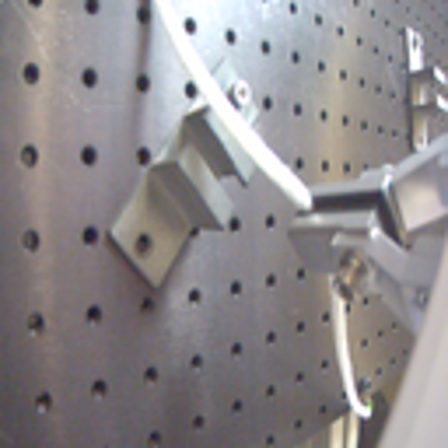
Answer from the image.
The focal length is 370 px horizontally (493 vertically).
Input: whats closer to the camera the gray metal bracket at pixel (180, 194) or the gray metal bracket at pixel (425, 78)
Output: the gray metal bracket at pixel (180, 194)
